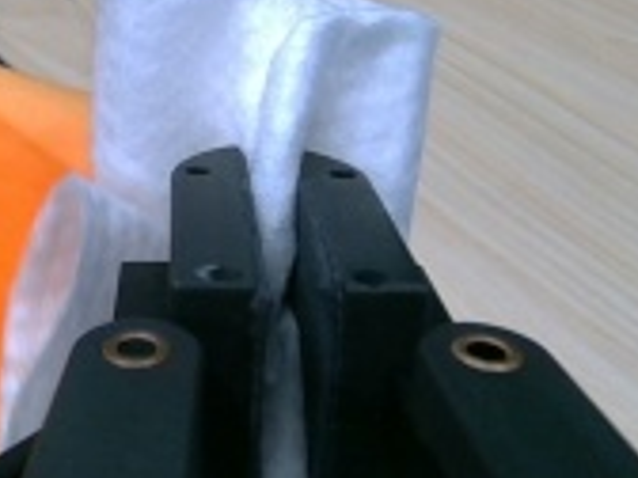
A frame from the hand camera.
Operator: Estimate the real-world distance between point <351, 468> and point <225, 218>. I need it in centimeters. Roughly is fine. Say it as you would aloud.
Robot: three centimetres
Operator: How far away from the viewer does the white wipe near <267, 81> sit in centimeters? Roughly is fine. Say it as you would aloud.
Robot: eleven centimetres
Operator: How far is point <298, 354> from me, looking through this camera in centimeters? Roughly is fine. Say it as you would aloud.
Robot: nine centimetres
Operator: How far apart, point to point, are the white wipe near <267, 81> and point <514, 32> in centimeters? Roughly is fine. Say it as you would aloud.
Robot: twenty-eight centimetres
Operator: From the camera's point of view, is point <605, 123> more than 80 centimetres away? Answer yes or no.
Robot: no
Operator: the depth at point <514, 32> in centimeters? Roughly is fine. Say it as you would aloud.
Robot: thirty-six centimetres
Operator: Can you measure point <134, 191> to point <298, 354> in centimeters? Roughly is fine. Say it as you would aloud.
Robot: three centimetres
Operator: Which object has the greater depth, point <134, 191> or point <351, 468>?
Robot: point <134, 191>
